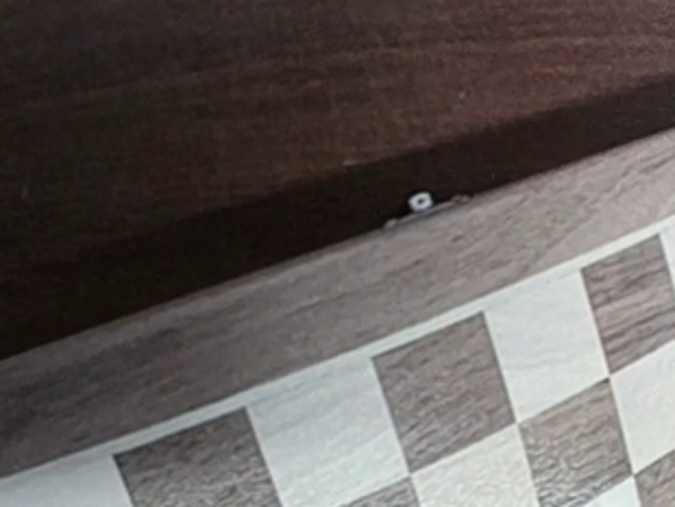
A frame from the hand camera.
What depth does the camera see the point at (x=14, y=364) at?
14.3 centimetres

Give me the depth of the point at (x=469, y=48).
20.7 centimetres

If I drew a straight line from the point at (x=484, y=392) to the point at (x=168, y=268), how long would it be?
8.3 centimetres

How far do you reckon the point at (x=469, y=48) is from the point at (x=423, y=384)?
10.0 centimetres

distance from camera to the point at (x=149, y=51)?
17.9 centimetres

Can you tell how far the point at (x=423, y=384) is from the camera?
16.8 centimetres

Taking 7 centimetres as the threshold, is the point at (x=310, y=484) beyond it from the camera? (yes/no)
yes

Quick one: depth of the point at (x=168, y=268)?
17.7 centimetres

